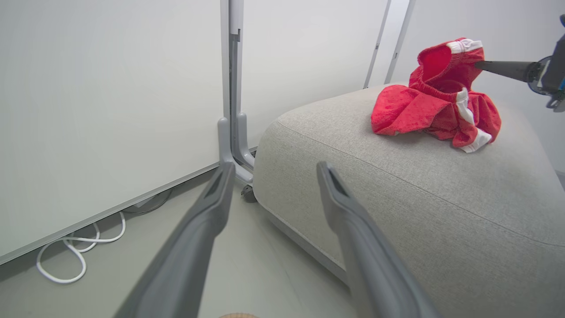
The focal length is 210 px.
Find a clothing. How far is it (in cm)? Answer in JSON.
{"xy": [436, 106], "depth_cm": 32.7}
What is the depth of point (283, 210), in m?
0.49
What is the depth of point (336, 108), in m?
0.50
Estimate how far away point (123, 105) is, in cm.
46.7
